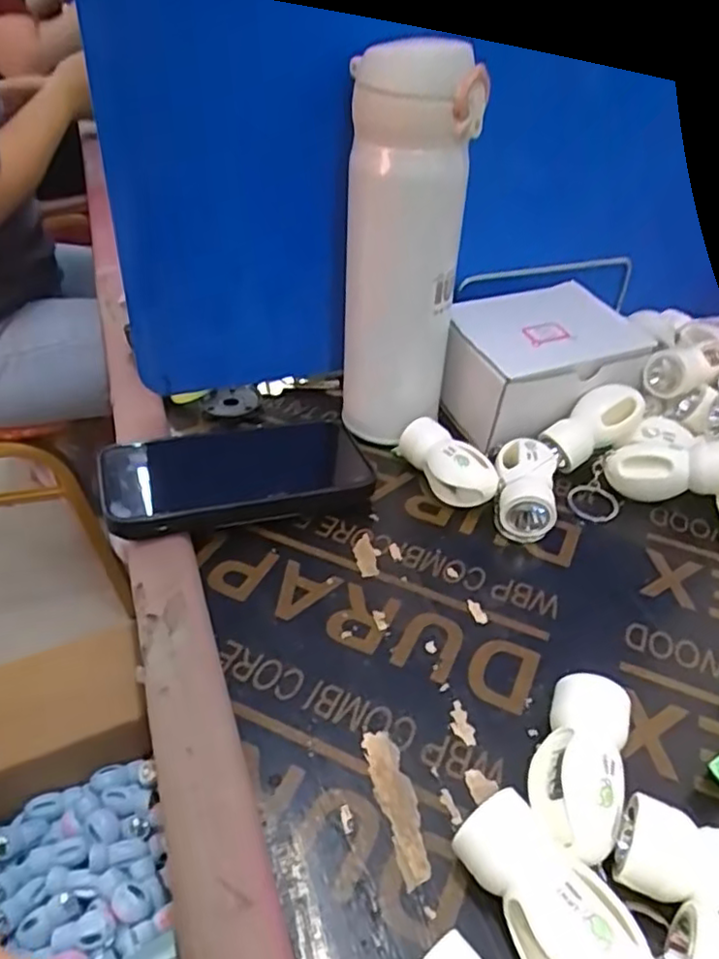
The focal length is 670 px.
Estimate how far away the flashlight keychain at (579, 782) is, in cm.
25.6
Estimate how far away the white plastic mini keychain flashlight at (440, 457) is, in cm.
40.1
